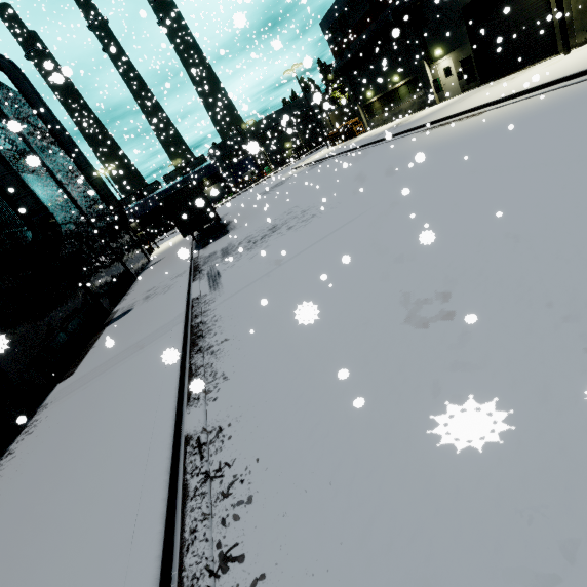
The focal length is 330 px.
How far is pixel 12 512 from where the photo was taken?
515 centimetres

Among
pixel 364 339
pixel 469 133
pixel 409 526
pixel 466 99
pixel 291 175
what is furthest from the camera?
pixel 291 175

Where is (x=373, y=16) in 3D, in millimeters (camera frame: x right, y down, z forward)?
(6365, -22076, 25797)

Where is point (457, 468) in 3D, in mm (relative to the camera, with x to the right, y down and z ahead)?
(1342, 1431, 2660)

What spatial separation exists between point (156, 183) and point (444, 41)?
226 feet

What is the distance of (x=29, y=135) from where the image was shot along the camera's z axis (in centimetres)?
2230

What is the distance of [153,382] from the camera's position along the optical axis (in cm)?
663

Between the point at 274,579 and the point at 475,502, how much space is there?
1.72 m

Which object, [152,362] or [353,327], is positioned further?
[152,362]

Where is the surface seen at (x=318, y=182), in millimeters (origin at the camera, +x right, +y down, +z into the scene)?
(1700, -7451, 21838)

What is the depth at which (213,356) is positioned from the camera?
6.89 m

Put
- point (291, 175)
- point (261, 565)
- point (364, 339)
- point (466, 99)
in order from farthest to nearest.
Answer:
point (291, 175) → point (466, 99) → point (364, 339) → point (261, 565)

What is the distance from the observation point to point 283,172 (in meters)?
50.5

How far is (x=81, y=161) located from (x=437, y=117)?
23.8 meters

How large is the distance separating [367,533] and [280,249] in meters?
9.71

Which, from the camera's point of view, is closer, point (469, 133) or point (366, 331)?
point (366, 331)

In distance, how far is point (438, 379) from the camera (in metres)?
3.51

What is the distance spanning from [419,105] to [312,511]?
103ft

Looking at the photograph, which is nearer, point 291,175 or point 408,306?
point 408,306

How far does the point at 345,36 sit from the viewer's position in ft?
97.9

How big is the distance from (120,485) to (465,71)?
27.7m

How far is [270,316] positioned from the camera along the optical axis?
7169mm

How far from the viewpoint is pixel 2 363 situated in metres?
8.91
